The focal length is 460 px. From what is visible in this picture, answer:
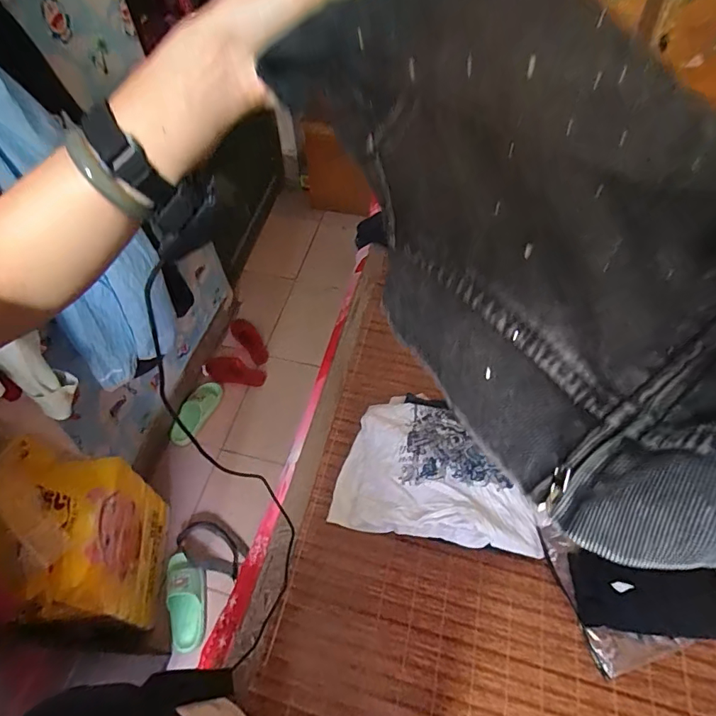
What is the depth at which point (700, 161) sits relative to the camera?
0.24 m

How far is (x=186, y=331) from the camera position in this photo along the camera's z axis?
4.859 ft

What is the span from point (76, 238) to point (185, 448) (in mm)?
1313

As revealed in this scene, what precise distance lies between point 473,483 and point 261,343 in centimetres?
106.0

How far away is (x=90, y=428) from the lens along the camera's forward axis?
1.20 meters

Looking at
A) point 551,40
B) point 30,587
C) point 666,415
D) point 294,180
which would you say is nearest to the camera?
point 551,40

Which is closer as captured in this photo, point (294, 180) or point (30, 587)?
point (30, 587)

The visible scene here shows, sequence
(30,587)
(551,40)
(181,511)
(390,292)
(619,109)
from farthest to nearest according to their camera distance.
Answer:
(181,511) > (30,587) > (390,292) > (619,109) > (551,40)

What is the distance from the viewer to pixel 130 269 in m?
0.86

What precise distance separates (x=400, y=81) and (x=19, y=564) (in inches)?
38.33

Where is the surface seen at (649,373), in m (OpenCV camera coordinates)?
(0.168, 0.008, 0.271)

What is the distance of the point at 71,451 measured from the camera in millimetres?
1022

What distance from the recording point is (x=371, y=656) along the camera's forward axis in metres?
0.86

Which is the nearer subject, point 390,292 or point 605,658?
point 390,292

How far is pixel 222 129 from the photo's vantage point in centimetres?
30.1

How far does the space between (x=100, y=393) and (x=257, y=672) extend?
77.6 cm

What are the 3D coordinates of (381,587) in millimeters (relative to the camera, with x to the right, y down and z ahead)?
(44, 453, 930)

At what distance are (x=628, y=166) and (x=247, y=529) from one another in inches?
59.57

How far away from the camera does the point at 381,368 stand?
3.915 feet

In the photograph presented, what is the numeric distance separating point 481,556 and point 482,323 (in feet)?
2.69

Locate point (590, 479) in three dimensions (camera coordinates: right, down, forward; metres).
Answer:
(0.125, 0.065, 0.253)

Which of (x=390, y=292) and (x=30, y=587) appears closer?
(x=390, y=292)

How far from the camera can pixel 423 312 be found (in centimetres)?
30.8
